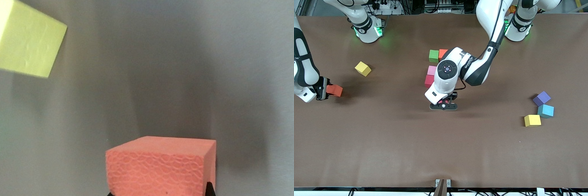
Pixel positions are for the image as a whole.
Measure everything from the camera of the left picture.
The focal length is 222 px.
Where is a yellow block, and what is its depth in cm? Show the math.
Position in the image: (26, 43)
Endpoints: (6, 70), (31, 7)
Apparent size = √((31 − 6)² + (70 − 7)²) = 68 px
Actual size ≈ 6.4 cm
Depth = focal length × actual size / apparent size = 222 × 6.4 / 68 = 20.9 cm
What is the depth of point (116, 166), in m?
0.128
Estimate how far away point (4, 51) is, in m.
0.201
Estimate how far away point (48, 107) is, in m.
0.252
